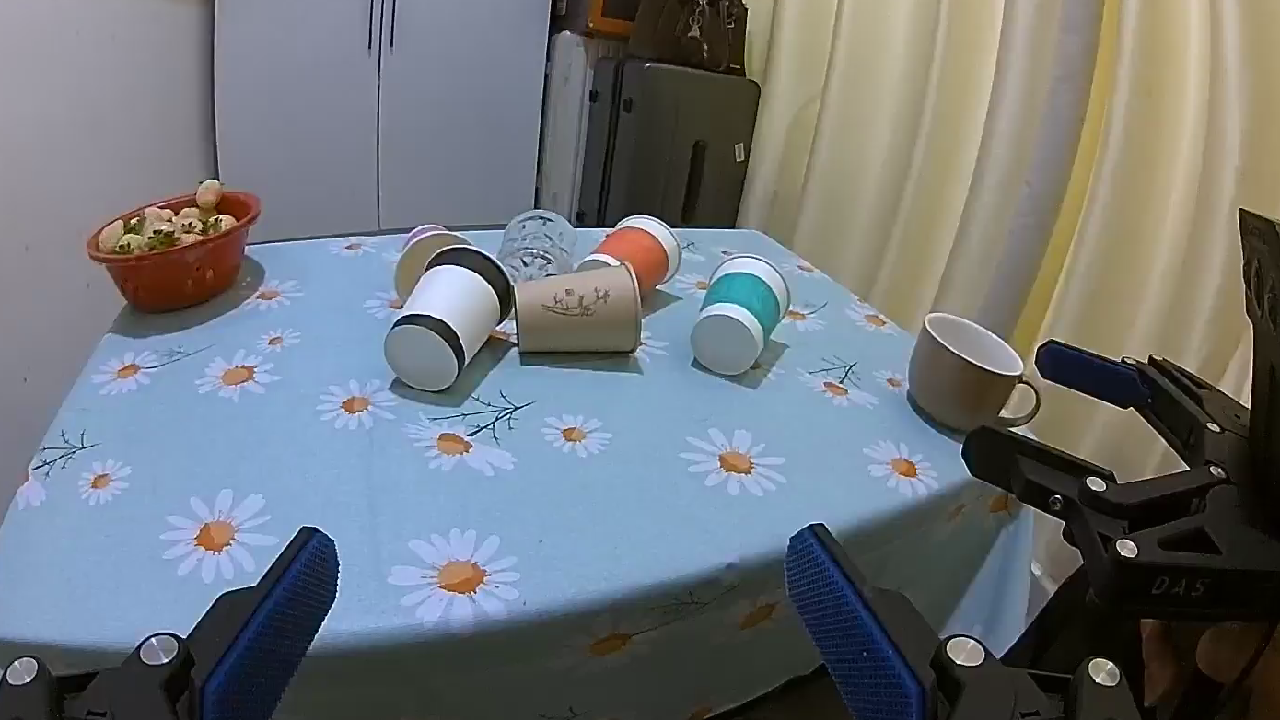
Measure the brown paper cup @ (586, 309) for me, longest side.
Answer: roughly 0.089 m
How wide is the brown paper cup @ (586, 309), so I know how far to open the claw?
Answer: roughly 0.060 m
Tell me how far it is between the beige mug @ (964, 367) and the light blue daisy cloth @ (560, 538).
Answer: roughly 0.329 m
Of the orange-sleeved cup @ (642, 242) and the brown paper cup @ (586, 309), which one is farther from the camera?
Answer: the orange-sleeved cup
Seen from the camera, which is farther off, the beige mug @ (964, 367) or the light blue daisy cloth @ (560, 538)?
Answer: the beige mug
